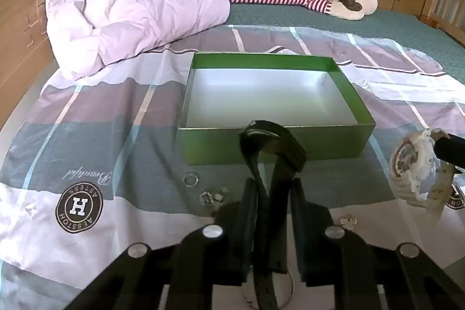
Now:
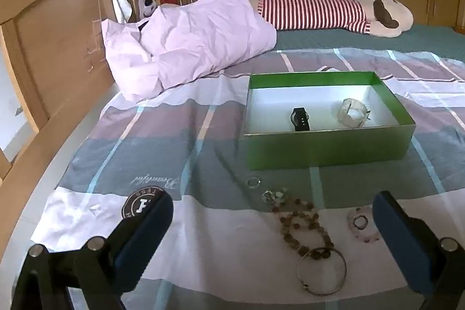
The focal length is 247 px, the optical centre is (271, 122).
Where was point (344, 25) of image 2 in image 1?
[303, 2]
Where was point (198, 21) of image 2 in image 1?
out of view
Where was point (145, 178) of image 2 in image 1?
[78, 171]
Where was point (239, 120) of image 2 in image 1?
[179, 104]
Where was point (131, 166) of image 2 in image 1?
[64, 157]
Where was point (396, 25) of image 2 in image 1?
[359, 7]
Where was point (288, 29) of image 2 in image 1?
[243, 2]
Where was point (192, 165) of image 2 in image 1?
[126, 157]
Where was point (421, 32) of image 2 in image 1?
[384, 18]
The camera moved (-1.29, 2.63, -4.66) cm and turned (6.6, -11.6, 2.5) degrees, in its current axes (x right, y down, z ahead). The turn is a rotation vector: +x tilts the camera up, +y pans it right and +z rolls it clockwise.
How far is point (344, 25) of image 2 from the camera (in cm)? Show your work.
Same point in image 1: (303, 2)
Lens distortion: too large to triangulate
Estimated depth ≈ 104.7 cm
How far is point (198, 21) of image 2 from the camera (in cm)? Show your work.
Same point in image 1: out of view, so can't triangulate
Estimated depth ≈ 68.2 cm
